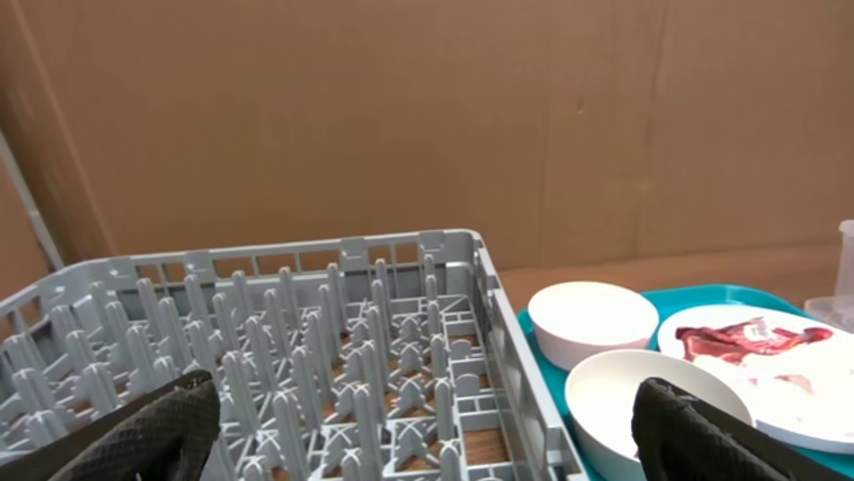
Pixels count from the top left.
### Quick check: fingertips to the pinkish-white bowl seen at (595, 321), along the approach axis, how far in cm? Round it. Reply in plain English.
Estimated 29cm.

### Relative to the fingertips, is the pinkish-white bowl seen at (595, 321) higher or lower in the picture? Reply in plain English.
The pinkish-white bowl seen at (595, 321) is higher in the picture.

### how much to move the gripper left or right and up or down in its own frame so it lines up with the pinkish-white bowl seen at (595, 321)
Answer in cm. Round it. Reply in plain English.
Go 17cm to the right and 19cm down.

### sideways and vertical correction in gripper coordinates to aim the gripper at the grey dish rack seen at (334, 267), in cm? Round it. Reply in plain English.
Shift 10cm to the left and 16cm down.

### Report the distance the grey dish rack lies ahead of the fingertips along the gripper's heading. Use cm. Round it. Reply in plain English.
34cm or so.

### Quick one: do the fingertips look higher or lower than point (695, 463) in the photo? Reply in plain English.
In the photo, the fingertips appear higher than point (695, 463).

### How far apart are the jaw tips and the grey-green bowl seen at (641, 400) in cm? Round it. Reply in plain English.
Approximately 5cm.

